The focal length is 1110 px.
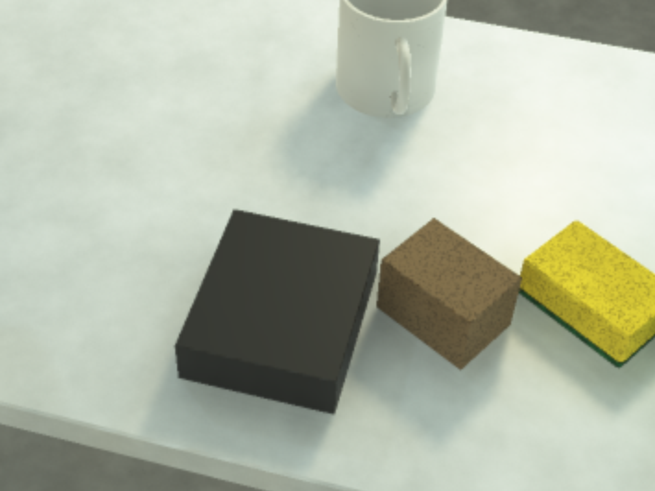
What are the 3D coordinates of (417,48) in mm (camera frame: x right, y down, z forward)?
(76, -164, 933)

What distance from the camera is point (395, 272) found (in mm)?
795

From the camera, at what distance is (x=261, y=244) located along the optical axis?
82.6 centimetres

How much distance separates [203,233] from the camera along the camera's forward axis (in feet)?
2.908

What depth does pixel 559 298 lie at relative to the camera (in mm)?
818

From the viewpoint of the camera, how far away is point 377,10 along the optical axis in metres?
1.003

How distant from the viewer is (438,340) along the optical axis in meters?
0.804

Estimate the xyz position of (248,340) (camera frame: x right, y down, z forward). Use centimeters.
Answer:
(-5.5, 6.5, 76.7)

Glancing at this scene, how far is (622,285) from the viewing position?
81.5 centimetres

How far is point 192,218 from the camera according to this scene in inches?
35.30

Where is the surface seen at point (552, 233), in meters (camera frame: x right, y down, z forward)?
(0.181, -0.010, 0.897)

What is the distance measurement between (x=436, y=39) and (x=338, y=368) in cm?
33.1

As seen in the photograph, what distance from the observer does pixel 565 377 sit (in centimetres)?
80.4
